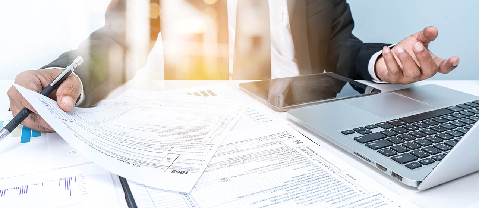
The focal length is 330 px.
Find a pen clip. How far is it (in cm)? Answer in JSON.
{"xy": [68, 70], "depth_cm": 37.2}
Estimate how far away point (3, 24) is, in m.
0.606
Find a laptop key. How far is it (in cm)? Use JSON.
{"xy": [426, 115], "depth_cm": 39.1}
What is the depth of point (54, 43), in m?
0.654
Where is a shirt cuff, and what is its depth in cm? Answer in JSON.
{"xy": [81, 84], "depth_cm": 40.1}
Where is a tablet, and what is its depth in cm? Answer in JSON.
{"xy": [305, 90], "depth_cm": 48.9}
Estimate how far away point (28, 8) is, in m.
0.609
